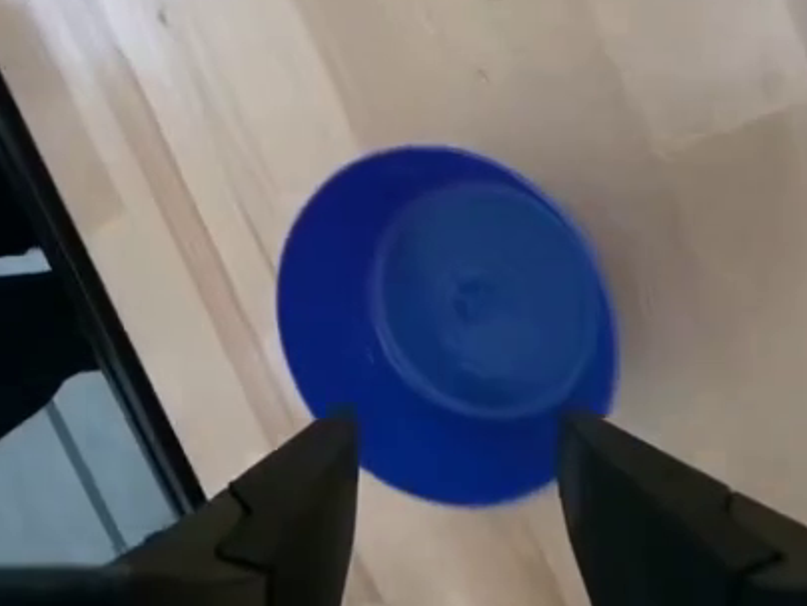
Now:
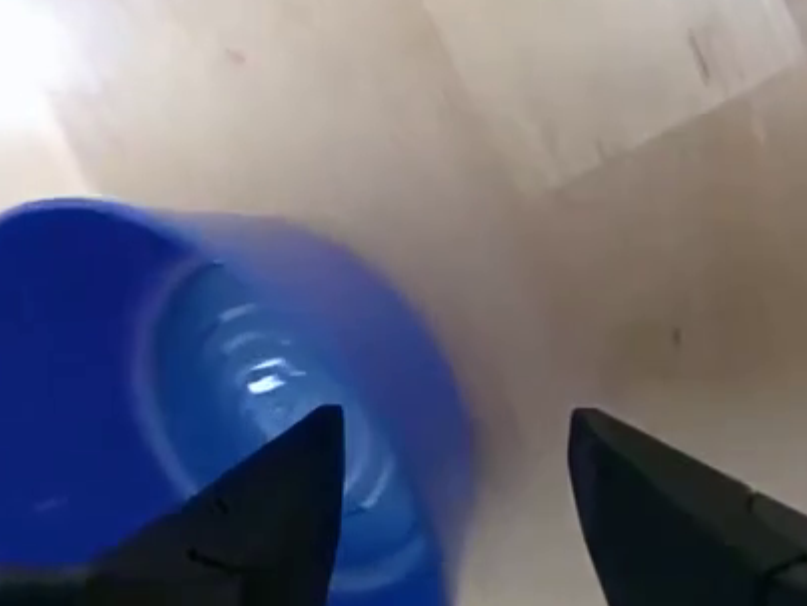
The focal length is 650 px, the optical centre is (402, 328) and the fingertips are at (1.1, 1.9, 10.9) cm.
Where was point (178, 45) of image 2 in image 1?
[443, 63]
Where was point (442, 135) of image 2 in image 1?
[610, 122]
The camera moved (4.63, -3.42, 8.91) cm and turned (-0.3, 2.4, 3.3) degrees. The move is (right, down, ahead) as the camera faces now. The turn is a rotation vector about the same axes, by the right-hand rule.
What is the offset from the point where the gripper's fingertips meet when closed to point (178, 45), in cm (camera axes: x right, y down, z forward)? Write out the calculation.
Match in image 1: (443, 63)
Lens distortion: small
Without the rotation = (443, 63) rotated by (0.3, -2.4, -3.3) degrees = (400, 58)
Disparity in x = 400 - 178 = 222 px
Pixels from centre = 400 - 402 = -2 px
Depth = (focal length · move right - pixels from centre · move ahead) / disparity = (650 · 4.63 - (-2) · 8.91) / 222 = (3009.5 - (-17.82)) / 222 = 3027.32 / 222 = 13.6 cm
Right of the camera = (x - centre x) · depth / focal length = (178 - 402) · 13.6 / 650 = -4.7 cm
Down from the camera = (y - centre y) · depth / focal length = (45 - 328) · 13.6 / 650 = -5.9 cm
Offset = (right, down, depth) - fingertips = (-4.7, -5.9, 13.6) - (1.1, 1.9, 10.9) = (-5.8, -7.8, 2.7) cm
Between the fingers? no
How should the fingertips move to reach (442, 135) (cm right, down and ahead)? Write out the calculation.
Match in image 1: (610, 122)
Lens distortion: small
Without the rotation = (610, 122) rotated by (0.3, -2.4, -3.3) degrees = (569, 110)
Disparity in x = 569 - 442 = 127 px
Pixels from centre = 569 - 402 = 167 px
Depth = (focal length · move right - pixels from centre · move ahead) / disparity = (650 · 4.63 - 167 · 8.91) / 127 = (3009.5 - 1487.97) / 127 = 1521.53 / 127 = 12.0 cm
Right of the camera = (x - centre x) · depth / focal length = (442 - 402) · 12.0 / 650 = 0.7 cm
Down from the camera = (y - centre y) · depth / focal length = (135 - 328) · 12.0 / 650 = -3.6 cm
Offset = (right, down, depth) - fingertips = (0.7, -3.6, 12.0) - (1.1, 1.9, 10.9) = (-0.4, -5.5, 1.1) cm
Between the fingers? no
